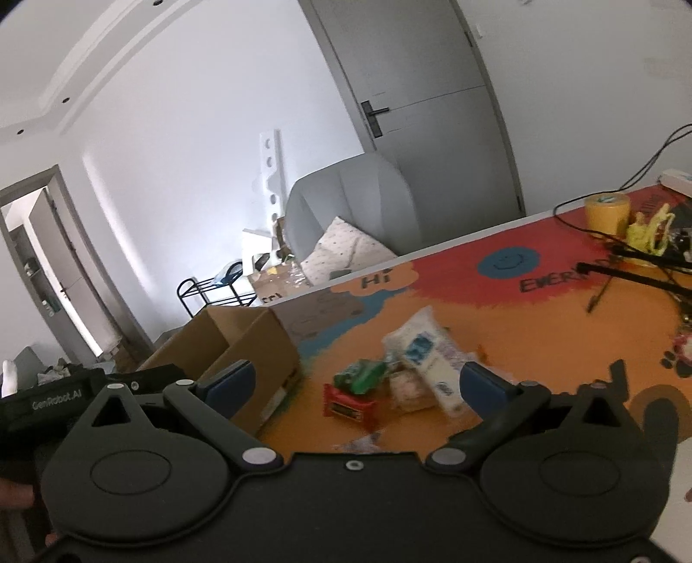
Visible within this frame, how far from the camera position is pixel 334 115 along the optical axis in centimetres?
173.4

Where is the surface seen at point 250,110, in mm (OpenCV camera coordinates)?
(-656, -1089, 1737)

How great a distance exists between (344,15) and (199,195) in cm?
153.7

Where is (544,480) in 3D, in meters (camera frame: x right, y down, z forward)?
(0.034, 0.035, 0.043)

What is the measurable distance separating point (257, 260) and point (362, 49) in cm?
145.3

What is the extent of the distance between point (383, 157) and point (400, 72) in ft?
3.125

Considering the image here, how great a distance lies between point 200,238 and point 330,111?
1.289 m

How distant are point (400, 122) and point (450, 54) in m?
0.544

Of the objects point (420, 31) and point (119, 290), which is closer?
point (420, 31)

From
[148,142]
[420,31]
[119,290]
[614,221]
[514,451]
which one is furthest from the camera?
[119,290]

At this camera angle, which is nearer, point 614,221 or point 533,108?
point 614,221

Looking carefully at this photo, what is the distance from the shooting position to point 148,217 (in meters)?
2.139

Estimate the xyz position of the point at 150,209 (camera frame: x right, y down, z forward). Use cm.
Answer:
(-159.0, -58.4, 210.5)

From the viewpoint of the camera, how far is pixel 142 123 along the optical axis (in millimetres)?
1785

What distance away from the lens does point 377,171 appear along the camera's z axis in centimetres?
106.4

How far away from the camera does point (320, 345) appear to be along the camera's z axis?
438 millimetres

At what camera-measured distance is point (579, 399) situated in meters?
0.070

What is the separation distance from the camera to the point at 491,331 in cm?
33.0

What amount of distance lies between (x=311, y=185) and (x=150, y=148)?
1657 millimetres

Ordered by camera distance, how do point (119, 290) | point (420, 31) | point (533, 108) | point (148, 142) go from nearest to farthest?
point (533, 108), point (420, 31), point (148, 142), point (119, 290)

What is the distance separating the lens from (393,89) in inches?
63.86

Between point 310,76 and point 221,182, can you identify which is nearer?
point 310,76

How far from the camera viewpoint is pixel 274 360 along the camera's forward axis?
1.124ft
